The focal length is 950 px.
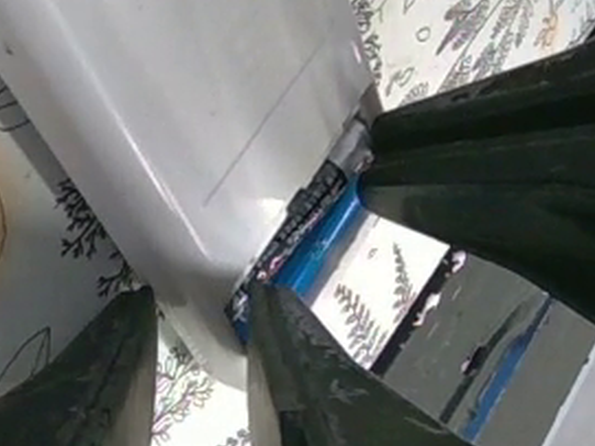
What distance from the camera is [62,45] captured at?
105 mm

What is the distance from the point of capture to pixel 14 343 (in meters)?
0.13

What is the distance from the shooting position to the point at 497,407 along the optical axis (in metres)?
0.29

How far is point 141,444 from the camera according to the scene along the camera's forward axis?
0.14m

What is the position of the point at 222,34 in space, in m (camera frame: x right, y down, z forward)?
(-0.010, -0.025, 0.126)

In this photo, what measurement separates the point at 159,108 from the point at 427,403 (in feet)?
0.53

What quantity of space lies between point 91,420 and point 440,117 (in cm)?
8.8

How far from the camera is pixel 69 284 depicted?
0.455 ft

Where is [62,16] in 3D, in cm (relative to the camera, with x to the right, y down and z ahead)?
(-2.7, -2.3, 10.4)

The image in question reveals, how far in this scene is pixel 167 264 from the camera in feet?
0.45

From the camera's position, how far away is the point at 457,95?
6.09 inches

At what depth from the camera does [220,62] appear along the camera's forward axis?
0.418 feet

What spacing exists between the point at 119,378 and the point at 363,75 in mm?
75

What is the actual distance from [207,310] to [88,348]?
0.04 metres

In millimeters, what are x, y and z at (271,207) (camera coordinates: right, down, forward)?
(-5, -2, 147)

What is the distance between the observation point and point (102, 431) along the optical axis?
0.09 meters
